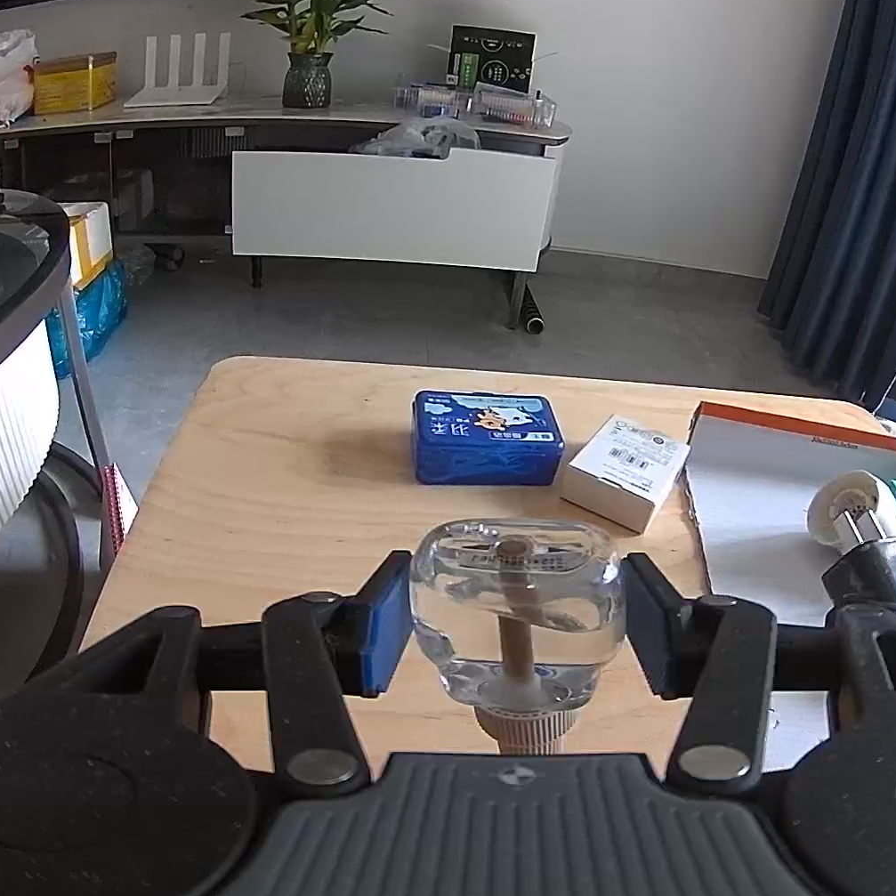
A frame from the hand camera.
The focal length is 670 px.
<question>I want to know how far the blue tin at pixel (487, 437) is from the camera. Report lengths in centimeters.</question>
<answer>Around 38.4cm.</answer>
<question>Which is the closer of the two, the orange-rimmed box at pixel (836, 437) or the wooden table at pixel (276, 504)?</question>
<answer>The wooden table.</answer>
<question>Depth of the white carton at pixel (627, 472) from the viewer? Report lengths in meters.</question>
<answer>Around 0.386m.</answer>
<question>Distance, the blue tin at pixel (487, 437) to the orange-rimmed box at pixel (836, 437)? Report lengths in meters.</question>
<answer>Around 0.243m.</answer>
